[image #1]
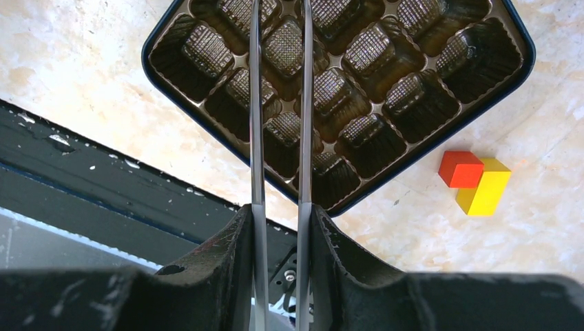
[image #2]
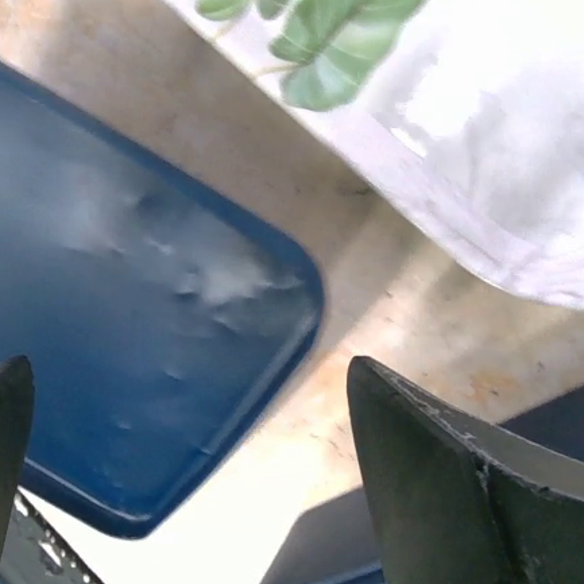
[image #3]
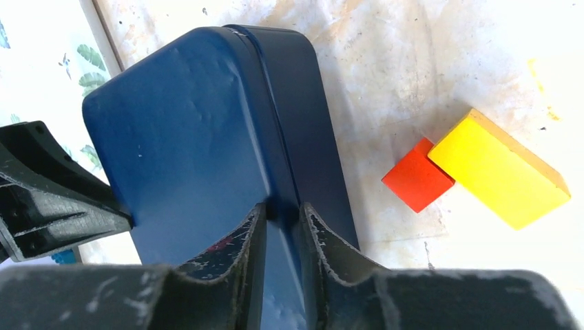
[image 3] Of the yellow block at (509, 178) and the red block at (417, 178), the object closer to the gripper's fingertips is the red block.
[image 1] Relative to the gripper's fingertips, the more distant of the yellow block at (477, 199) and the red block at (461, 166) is the yellow block.
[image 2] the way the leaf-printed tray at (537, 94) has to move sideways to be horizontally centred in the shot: left.
